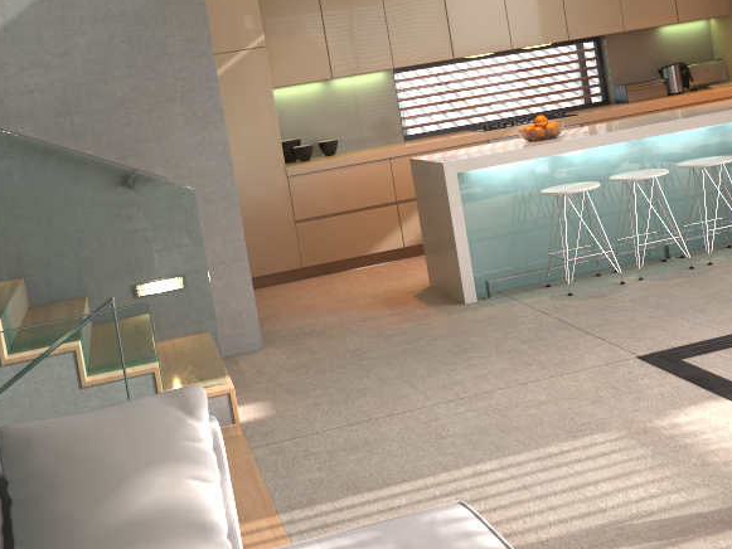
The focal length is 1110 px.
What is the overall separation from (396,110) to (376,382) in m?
4.30

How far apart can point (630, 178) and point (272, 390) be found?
103 inches

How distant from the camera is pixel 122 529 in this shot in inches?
97.8

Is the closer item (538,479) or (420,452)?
(538,479)

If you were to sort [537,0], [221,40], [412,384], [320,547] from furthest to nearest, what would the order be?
[537,0] → [221,40] → [412,384] → [320,547]

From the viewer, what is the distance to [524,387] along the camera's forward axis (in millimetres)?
5152

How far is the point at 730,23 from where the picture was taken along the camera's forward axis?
31.8 ft

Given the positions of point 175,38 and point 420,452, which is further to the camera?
point 175,38

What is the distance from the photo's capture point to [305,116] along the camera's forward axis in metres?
9.31

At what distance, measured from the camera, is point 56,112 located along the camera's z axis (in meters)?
6.33

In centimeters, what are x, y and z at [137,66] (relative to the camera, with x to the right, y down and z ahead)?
(-133, -121, 639)

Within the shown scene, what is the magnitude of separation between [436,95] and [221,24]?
7.12ft

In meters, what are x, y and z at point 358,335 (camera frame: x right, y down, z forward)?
(-0.04, 0.35, 6.70)

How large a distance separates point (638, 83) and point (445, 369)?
4992 mm

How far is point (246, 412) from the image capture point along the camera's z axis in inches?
217

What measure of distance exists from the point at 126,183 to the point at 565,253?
3.24 m

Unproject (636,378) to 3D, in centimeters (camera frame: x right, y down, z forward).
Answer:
(120, 45, 500)

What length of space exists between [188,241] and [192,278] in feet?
0.59

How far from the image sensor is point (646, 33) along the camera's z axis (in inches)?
390

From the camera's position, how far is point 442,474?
168 inches

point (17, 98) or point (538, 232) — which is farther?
point (538, 232)

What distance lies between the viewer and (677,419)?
4.41m

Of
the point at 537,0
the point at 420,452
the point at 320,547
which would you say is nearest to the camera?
the point at 320,547
